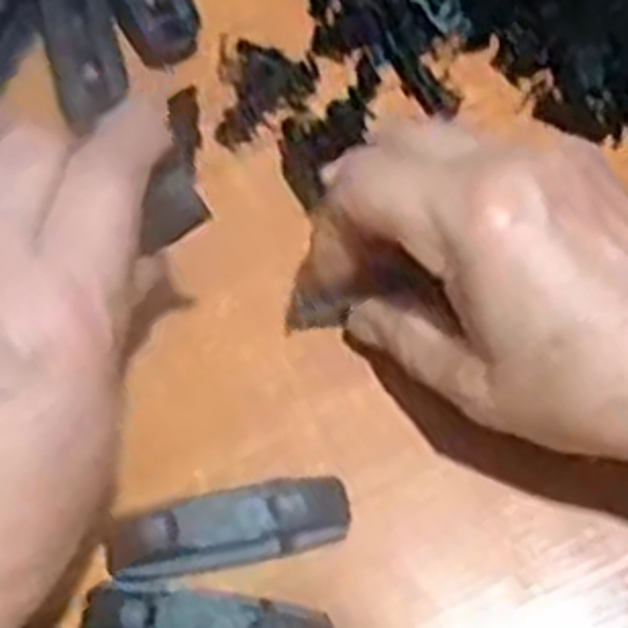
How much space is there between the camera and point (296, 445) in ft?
1.247

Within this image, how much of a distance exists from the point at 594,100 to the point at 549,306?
0.126 meters

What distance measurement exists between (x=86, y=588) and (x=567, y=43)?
23.3cm

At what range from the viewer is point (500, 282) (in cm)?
31.0

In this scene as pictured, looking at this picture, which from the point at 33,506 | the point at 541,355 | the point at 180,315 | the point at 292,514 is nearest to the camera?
the point at 33,506

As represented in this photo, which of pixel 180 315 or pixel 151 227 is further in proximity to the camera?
pixel 180 315

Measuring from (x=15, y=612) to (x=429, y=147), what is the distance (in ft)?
0.548

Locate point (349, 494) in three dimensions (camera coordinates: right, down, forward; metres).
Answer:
(0.011, 0.056, 0.374)

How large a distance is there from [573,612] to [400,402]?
0.269 ft

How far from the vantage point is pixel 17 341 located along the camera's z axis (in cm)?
27.9

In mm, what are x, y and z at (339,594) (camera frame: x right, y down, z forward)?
(8, 85, 365)

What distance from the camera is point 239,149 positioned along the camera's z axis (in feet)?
1.357

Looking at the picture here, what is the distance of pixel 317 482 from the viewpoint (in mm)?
365

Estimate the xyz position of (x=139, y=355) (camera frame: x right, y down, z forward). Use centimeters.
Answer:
(-5.6, 1.3, 38.8)

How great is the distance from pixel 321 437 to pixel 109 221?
0.378ft

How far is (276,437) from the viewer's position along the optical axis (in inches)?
15.02

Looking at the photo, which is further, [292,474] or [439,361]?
[292,474]

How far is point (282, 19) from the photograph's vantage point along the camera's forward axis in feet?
1.399

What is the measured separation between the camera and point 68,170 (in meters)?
0.304

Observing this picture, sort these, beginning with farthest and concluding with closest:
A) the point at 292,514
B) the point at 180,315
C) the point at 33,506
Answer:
the point at 180,315, the point at 292,514, the point at 33,506

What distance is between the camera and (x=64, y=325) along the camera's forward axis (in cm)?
28.3

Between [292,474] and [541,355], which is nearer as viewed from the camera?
[541,355]

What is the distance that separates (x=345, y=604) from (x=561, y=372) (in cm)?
10.5
